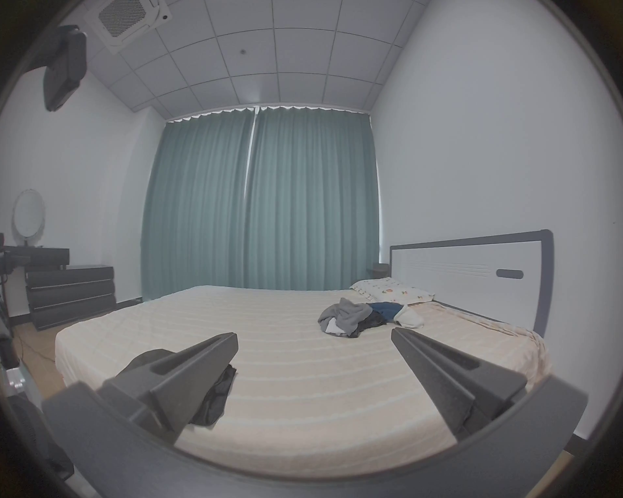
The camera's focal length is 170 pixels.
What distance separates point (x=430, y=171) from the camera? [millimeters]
1082 mm, roughly.
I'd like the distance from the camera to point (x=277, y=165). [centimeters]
Point (x=277, y=165) sits about 197.5 cm away.
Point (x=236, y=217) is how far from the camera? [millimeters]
The camera is 1924 mm from point (x=236, y=217).
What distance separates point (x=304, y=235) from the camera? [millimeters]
About 1978 mm from the camera.
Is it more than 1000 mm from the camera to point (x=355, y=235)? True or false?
True.
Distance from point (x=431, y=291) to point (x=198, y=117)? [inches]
About 143.3 in, straight-line.
